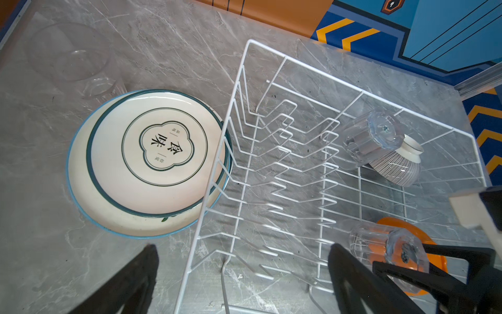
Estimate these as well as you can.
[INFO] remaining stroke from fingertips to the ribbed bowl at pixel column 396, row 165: 0.211 m.
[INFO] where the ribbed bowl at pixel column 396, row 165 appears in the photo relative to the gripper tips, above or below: Above.
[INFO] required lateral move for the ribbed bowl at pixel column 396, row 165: Right.
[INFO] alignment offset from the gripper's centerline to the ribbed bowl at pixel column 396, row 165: Right 0.280 m, down 0.073 m.
